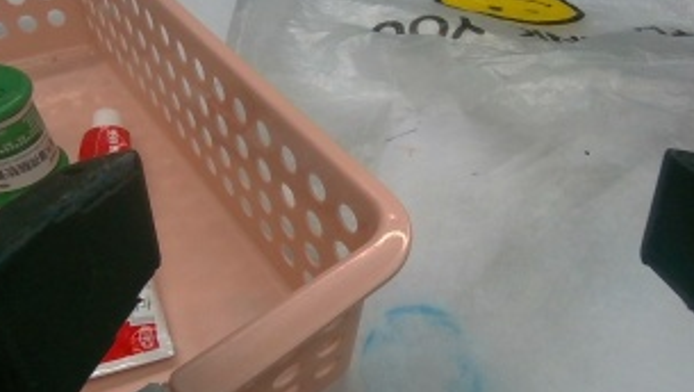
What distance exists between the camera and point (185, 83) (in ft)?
0.68

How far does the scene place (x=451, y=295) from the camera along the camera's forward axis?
0.678 ft

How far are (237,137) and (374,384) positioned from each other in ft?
0.34

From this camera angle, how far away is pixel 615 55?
13.76 inches

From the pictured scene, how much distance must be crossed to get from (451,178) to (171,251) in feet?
0.46

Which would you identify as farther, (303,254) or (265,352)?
(303,254)

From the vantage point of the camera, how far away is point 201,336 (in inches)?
7.39

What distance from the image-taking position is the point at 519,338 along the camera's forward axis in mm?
194

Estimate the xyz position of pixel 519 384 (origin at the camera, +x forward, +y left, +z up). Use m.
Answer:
(0.181, -0.065, -0.071)

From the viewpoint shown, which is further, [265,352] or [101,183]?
[265,352]

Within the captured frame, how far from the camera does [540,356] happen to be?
18.9 centimetres

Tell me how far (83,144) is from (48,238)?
18.9 cm

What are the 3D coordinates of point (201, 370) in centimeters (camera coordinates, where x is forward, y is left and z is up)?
(9.4, 2.7, -3.3)

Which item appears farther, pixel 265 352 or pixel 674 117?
pixel 674 117

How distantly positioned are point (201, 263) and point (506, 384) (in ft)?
0.43

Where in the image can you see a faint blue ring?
[417, 363]

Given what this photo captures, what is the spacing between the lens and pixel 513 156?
0.880 feet

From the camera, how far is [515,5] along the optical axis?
39.0 cm
